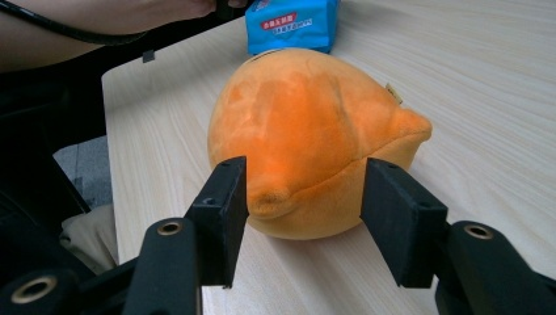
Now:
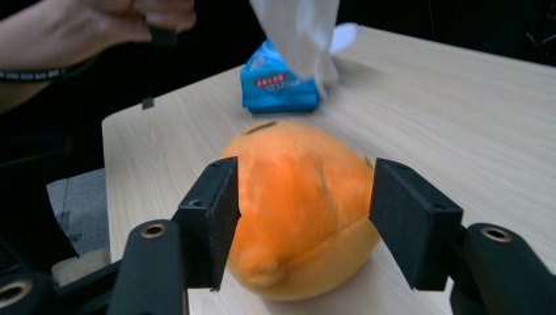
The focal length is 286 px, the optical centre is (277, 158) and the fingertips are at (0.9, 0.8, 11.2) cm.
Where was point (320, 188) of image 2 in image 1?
[338, 109]
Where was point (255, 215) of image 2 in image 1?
[262, 141]
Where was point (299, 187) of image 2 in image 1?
[314, 106]
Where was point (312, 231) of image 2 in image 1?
[329, 157]
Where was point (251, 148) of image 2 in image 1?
[257, 73]
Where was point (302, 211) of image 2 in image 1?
[317, 134]
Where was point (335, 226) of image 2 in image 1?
[355, 153]
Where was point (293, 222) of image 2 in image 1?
[307, 145]
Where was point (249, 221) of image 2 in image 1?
[256, 147]
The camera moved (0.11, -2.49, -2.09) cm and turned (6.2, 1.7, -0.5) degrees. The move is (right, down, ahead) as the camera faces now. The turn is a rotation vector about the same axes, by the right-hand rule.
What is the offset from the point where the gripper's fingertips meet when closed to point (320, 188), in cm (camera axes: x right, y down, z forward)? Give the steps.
Match in image 1: (338, 109)
Lens distortion: small
Corrected for the turn = (338, 109) rotated by (-6.2, -1.7, 0.5) degrees = (329, 141)
Disparity in y = 141 - 188 = -47 px
Pixels from centre = 141 - 158 = -17 px
Depth = (focal length * move down - pixels from centre * move ahead) / disparity = (286 * (-2.49) - (-17) * (-2.09)) / (-47) = (-712.14 - 35.53) / (-47) = -747.67 / (-47) = 15.9 cm
Right of the camera = (x - centre x) * depth / focal length = (320 - 277) * 15.9 / 286 = 2.4 cm
Down from the camera = (y - centre y) * depth / focal length = (188 - 158) * 15.9 / 286 = 1.7 cm
From the fingertips = (right, down, depth) - fingertips = (2.4, 1.7, 15.9) - (0.9, 0.8, 11.2) = (1.5, 0.9, 4.7) cm
Would the fingertips close on that exact spot? no
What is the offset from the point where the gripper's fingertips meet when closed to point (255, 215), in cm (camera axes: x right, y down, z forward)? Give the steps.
Match in image 1: (262, 141)
Lens distortion: small
Corrected for the turn = (262, 141) rotated by (-6.2, -1.7, 0.5) degrees = (253, 172)
Disparity in y = 172 - 215 = -43 px
Pixels from centre = 172 - 158 = 14 px
Depth = (focal length * move down - pixels from centre * move ahead) / disparity = (286 * (-2.49) - 14 * (-2.09)) / (-43) = (-712.14 - (-29.26)) / (-43) = -682.88 / (-43) = 15.9 cm
Right of the camera = (x - centre x) * depth / focal length = (255 - 277) * 15.9 / 286 = -1.2 cm
Down from the camera = (y - centre y) * depth / focal length = (215 - 158) * 15.9 / 286 = 3.2 cm
From the fingertips = (right, down, depth) - fingertips = (-1.2, 3.2, 15.9) - (0.9, 0.8, 11.2) = (-2.1, 2.4, 4.7) cm
Would the fingertips close on that exact spot? no
